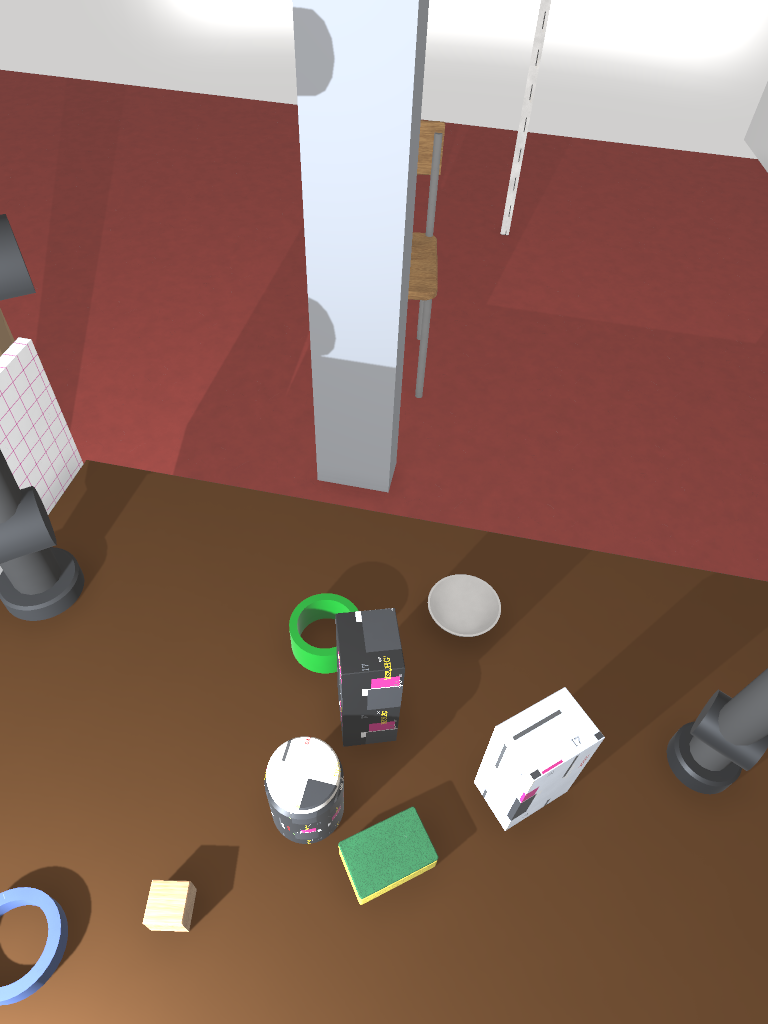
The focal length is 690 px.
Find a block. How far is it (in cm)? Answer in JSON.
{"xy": [170, 905], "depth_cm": 70.9}
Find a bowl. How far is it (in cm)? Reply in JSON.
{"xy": [464, 605], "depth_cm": 100.4}
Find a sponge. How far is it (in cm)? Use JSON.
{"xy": [387, 854], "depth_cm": 75.5}
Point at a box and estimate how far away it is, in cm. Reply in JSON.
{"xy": [536, 757], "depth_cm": 69.6}
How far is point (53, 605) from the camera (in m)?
0.952
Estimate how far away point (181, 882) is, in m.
0.723
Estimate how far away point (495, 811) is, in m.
0.811
